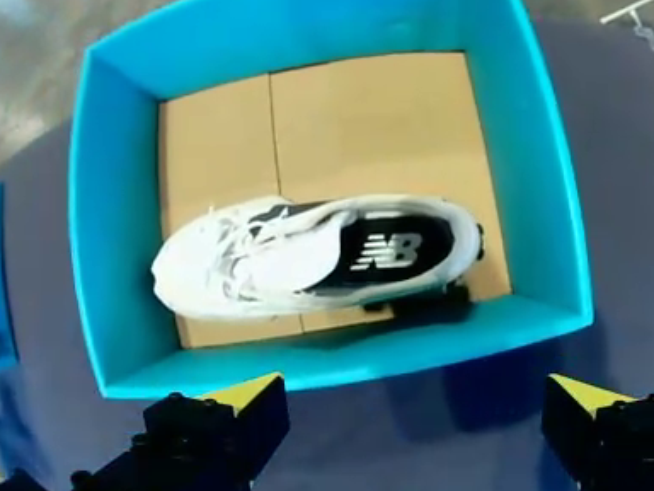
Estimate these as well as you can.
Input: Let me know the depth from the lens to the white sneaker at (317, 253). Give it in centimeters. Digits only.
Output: 22.9
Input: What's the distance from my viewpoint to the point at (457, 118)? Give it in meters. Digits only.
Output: 0.330
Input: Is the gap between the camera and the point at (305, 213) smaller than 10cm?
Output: No
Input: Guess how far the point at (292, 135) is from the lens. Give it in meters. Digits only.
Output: 0.354
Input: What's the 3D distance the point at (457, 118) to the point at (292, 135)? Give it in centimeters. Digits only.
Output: 16.9
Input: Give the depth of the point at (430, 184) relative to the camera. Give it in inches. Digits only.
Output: 13.2
